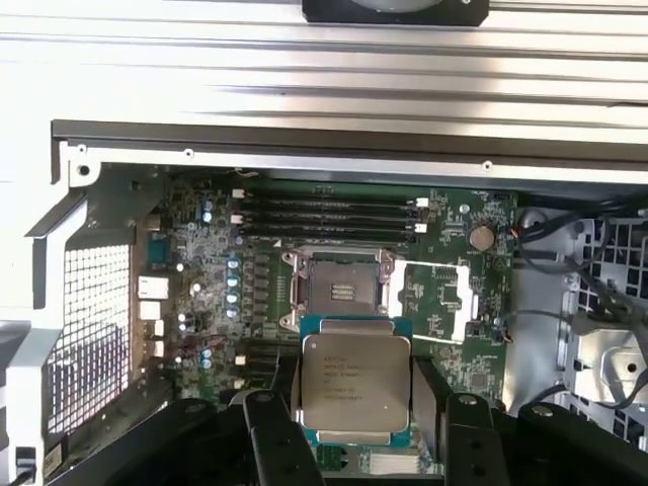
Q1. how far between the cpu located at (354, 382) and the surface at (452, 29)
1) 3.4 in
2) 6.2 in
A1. 2

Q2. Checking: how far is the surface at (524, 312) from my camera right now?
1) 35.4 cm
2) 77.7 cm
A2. 1

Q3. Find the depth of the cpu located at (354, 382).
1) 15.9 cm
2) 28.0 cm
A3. 1

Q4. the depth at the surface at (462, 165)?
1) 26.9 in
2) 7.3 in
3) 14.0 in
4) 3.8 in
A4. 2

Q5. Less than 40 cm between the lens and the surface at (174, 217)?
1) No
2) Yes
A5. 2

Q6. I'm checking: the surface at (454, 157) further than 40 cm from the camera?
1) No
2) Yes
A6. 1

